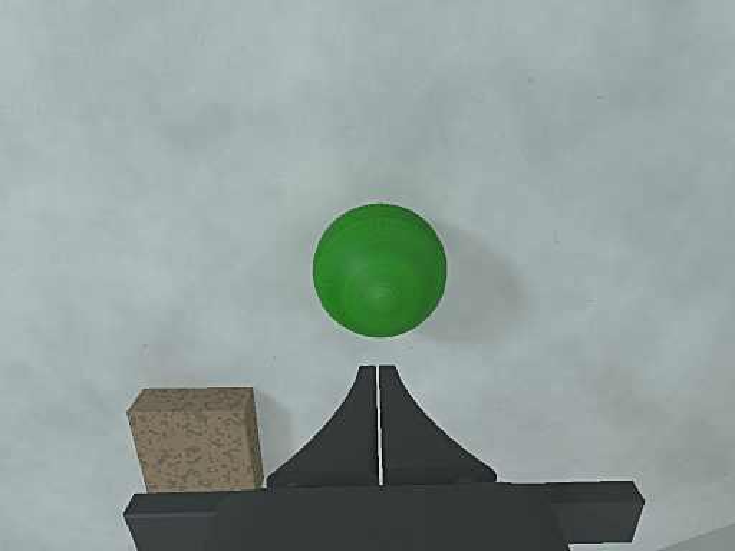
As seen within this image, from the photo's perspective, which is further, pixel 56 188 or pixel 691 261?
pixel 691 261

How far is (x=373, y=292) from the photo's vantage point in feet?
0.640

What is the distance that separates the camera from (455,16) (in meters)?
0.214

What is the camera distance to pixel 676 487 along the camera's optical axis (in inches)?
13.10

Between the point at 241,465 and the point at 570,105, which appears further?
the point at 241,465

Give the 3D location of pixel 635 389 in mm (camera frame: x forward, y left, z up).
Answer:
(298, -176, -75)

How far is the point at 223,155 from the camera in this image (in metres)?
0.237

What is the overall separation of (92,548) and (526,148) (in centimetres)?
41.9

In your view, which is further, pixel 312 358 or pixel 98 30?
pixel 312 358

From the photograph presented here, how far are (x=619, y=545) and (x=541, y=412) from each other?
0.504 feet

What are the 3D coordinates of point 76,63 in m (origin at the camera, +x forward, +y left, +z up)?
(0.219, 0.140, 0.102)

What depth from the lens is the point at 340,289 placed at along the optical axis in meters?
0.200

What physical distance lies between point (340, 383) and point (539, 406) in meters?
0.133

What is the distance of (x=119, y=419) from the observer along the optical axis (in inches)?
11.89

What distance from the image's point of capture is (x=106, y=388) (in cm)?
29.2

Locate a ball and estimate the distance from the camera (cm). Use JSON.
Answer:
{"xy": [379, 270], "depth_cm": 19.4}

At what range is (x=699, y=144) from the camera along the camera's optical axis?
0.780 ft

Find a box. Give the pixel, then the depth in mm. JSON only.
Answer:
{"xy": [197, 439], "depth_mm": 278}

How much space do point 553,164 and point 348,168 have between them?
0.357ft
